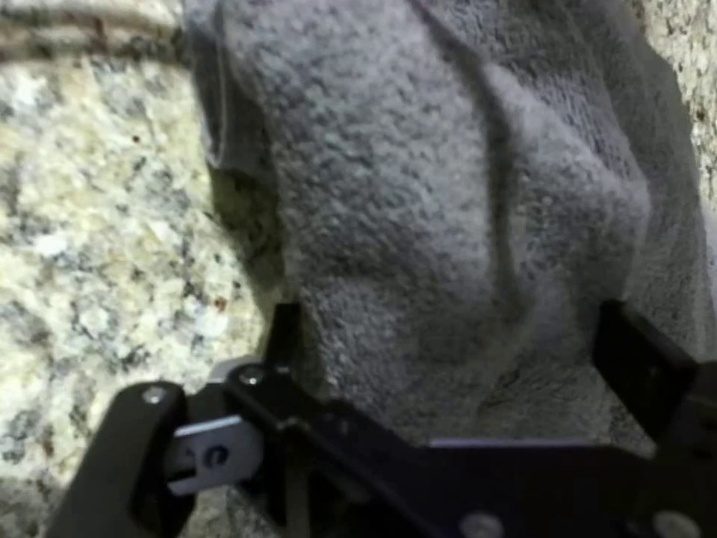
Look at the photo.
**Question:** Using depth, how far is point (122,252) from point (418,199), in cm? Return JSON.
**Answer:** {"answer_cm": 8.5}

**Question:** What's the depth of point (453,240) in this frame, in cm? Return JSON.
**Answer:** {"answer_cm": 13.1}

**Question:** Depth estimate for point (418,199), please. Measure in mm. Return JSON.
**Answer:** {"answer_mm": 127}

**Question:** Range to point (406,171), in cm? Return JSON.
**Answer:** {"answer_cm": 12.5}

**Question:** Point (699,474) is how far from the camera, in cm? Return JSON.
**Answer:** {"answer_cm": 8.0}

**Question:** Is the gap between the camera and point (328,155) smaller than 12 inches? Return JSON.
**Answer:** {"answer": true}

